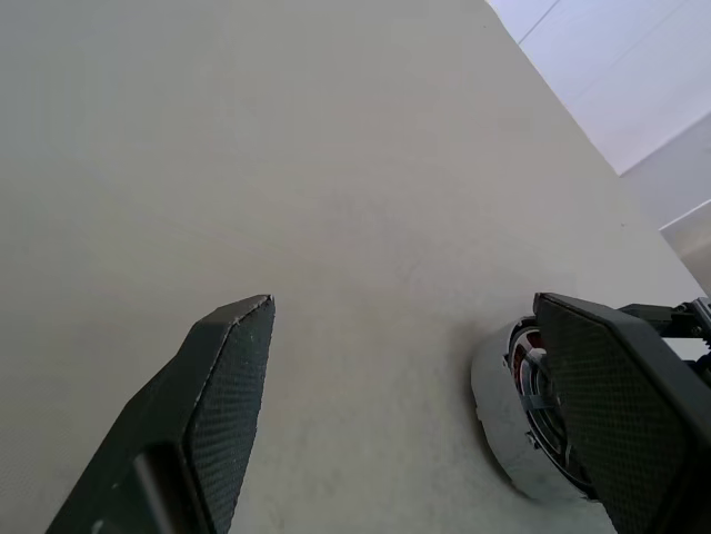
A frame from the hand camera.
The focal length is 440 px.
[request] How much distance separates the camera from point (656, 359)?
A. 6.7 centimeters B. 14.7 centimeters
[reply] A
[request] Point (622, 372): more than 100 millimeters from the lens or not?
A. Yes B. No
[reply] B
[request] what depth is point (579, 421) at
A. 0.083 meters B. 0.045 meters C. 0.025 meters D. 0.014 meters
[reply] A
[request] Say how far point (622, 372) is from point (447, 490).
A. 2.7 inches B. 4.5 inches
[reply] B
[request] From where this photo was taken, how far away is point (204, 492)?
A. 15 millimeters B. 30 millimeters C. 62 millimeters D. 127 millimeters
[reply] C
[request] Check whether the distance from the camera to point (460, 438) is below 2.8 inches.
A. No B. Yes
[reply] A
